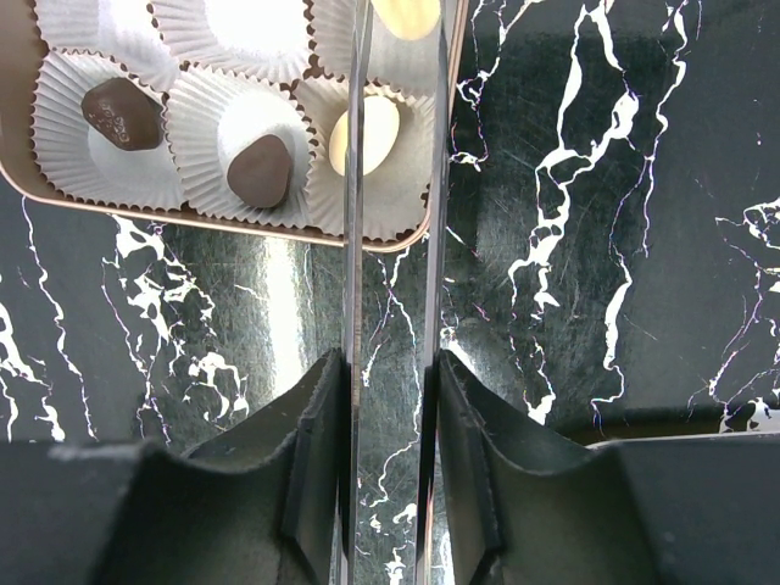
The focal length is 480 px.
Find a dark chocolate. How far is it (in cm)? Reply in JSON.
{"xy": [260, 171], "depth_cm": 22.4}
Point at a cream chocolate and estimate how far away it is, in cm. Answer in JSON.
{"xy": [369, 137], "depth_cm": 21.6}
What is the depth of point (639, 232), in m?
0.238
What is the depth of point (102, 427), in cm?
30.0
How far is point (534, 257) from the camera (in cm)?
24.6
